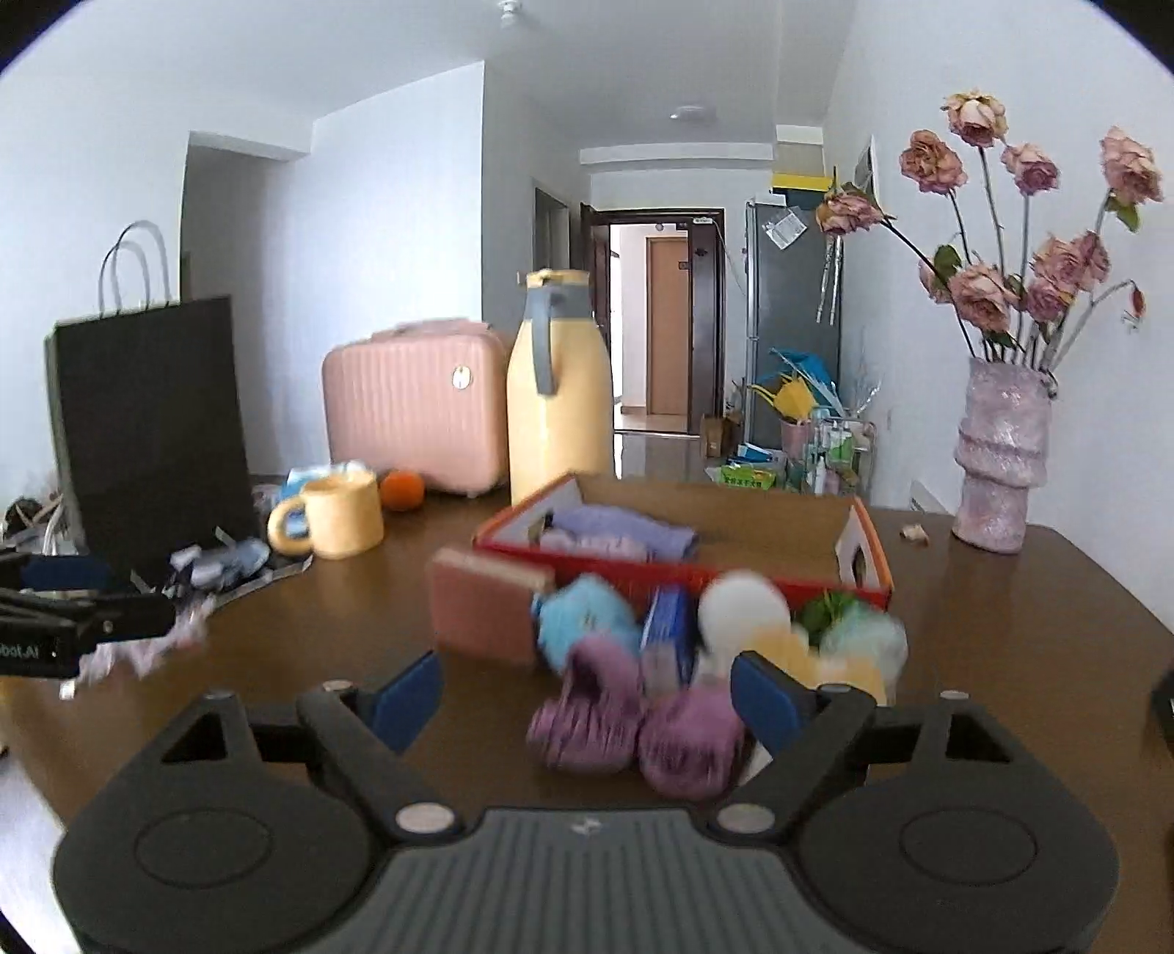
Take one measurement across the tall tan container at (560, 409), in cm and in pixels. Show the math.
True size ≈ 12.9 cm
Edge pixels: (507, 387), (610, 383)
Size in the image = sqrt((610 - 507)^2 + (387 - 383)^2) = 103 px
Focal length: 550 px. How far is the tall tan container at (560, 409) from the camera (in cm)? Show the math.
Depth = focal length * true size / size in the image = 550 * 12.9 / 103 = 68.9 cm
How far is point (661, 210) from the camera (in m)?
4.16
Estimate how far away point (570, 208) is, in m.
3.84
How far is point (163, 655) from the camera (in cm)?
36.8
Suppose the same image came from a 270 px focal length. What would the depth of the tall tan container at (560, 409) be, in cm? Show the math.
Depth = focal length * true size / size in the image = 270 * 12.9 / 103 = 33.8 cm
